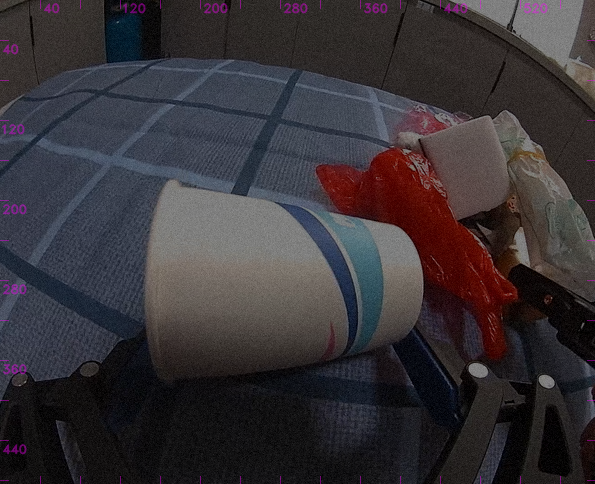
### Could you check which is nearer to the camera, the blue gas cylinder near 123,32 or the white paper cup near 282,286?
The white paper cup.

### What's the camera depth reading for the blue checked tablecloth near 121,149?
18.0 cm.

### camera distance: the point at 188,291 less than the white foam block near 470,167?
Yep.

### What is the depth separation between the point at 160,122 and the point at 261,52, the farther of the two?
91.1 cm.

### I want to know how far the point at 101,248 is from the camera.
12.6 cm.

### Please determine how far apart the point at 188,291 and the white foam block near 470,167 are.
16.8 cm.

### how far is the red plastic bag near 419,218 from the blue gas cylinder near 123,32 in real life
173.0 cm.

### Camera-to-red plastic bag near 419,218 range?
13.0 cm.

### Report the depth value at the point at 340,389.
10.8 cm.

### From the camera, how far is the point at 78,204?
13.9 cm.

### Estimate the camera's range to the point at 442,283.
12.7 cm.

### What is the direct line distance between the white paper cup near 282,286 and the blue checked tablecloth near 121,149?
19.0 cm.

